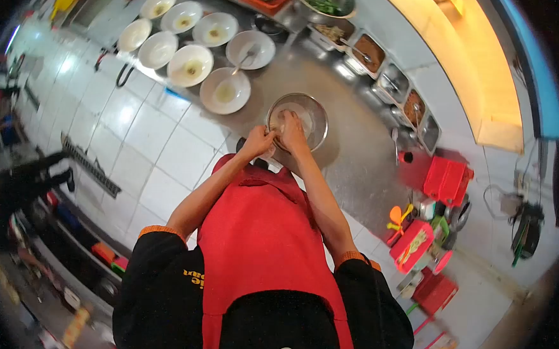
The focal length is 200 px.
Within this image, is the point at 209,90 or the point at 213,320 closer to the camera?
the point at 213,320

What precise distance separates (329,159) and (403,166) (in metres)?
0.425

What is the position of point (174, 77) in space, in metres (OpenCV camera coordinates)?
(-0.369, -0.352, 0.568)

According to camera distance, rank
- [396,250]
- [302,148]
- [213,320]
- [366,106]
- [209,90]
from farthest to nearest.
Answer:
[396,250], [366,106], [209,90], [302,148], [213,320]

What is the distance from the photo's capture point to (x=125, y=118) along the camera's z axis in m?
1.242

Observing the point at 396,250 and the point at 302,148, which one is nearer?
the point at 302,148

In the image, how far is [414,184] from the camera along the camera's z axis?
0.898 metres

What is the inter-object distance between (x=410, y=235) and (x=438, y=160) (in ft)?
1.517

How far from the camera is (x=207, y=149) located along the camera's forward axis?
1.424 meters

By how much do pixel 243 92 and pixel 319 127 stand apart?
0.286m

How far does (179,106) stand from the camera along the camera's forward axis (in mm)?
1315

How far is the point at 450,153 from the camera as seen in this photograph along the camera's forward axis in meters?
0.714

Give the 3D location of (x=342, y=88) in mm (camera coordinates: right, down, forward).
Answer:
(262, -354, 720)

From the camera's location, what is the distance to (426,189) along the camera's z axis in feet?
2.793

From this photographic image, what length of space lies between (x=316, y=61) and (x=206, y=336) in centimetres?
86.7

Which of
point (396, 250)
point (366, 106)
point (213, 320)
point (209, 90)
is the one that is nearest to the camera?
point (213, 320)

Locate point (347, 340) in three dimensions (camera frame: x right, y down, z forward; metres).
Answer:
(0.086, 0.200, 0.163)

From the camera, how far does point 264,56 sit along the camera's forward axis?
58.4cm

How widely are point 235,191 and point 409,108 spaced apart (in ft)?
2.560

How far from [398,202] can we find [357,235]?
1.287 meters

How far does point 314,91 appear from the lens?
0.708 m

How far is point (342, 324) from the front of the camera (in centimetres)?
18.6
